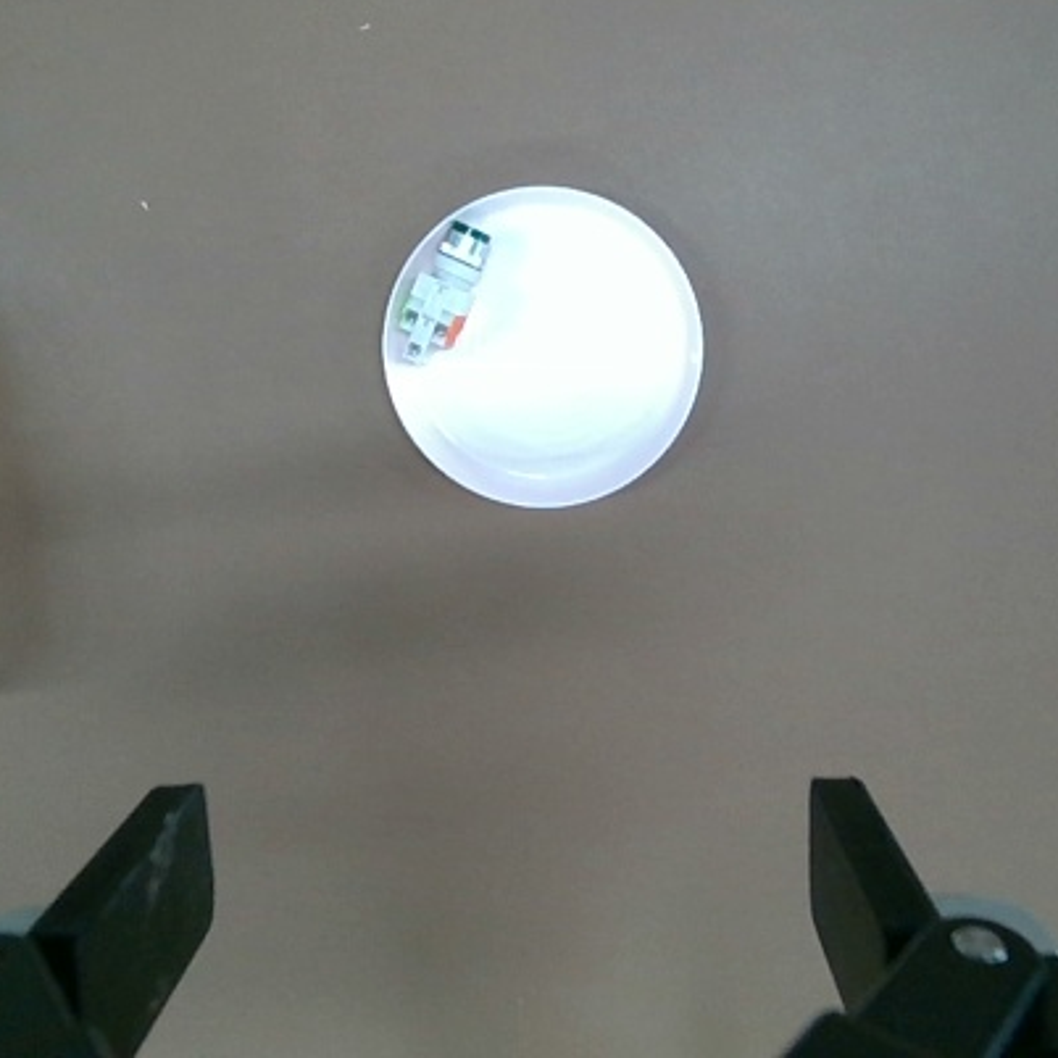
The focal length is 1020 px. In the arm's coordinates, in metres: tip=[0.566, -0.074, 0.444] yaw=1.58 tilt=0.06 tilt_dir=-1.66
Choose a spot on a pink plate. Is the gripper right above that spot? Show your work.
Pink plate: pixel (588, 388)
Spot straight below the gripper: (596, 449)
Gap right in the image ~ -0.005 m
Gap up in the image ~ 0.036 m
Image right, in the arm's axes = (cos(yaw), sin(yaw)) = (cos(1.58), sin(1.58)) = (-0.009, 1.000)
Image up, in the arm's axes = (-sin(yaw), cos(yaw)) = (-1.000, -0.009)
Move = gap right * image right + gap up * image up = -0.005 * (-0.009, 1.000) + 0.036 * (-1.000, -0.009) = (-0.036, -0.005) m
Target = tip + move = (0.566, -0.074) + (-0.036, -0.005) = (0.530, -0.079) m
Distance to move = sqrt((-0.036)**2 + (-0.005)**2) = 0.036 m
Lined up (within 0.02 m)? 0.036 >= 0.02, so no
